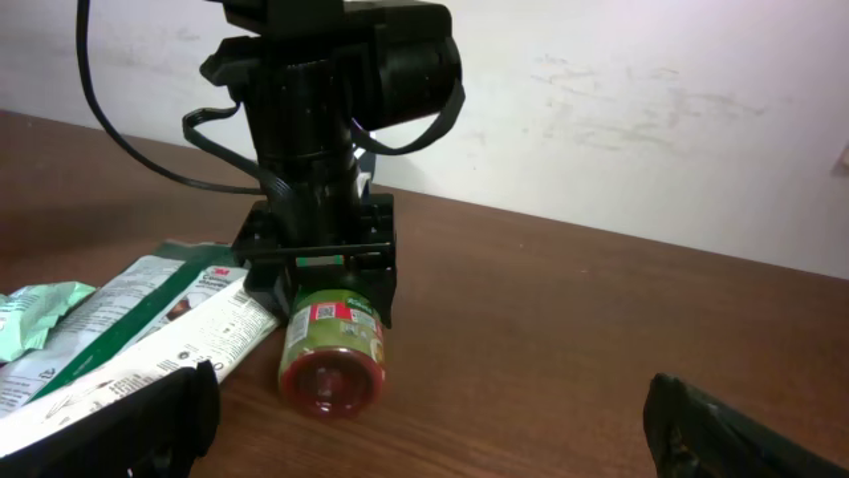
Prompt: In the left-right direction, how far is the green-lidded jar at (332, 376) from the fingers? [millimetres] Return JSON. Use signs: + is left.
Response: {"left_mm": 50}

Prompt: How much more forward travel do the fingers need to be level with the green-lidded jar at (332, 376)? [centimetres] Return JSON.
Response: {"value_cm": 11.4}

